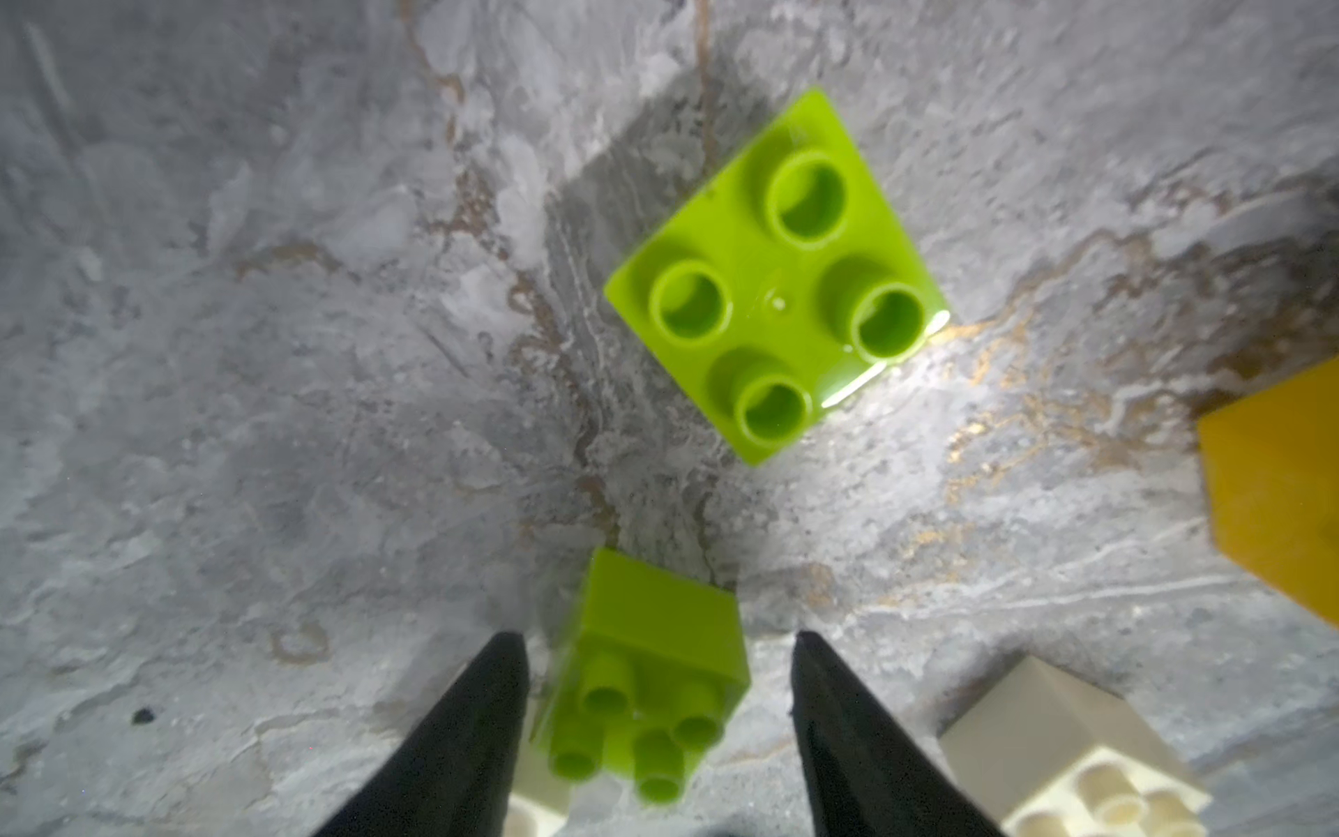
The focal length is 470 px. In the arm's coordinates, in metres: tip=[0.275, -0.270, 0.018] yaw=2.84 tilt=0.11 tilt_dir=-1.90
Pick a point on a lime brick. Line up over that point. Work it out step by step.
Lime brick: at (660, 609)
Going straight down, the gripper lands at: (662, 668)
Offset right in the picture ≈ 0.001 m
Offset up in the picture ≈ 0.018 m
Picture right, in the arm's axes = (cos(yaw), sin(yaw)) = (cos(2.84), sin(2.84)) = (-0.955, 0.297)
Picture up, in the arm's axes = (-sin(yaw), cos(yaw)) = (-0.297, -0.955)
Move = offset right × picture right + offset up × picture up = 0.001 × (-0.955, 0.297) + 0.018 × (-0.297, -0.955) = (-0.006, -0.017) m
Target = tip + move = (0.275, -0.270) + (-0.006, -0.017) = (0.269, -0.287) m
Length of the move = √((-0.006)² + (-0.017)²) = 0.018 m
Lined up to begin with (within 0.02 m)? 0.018 < 0.02, so yes
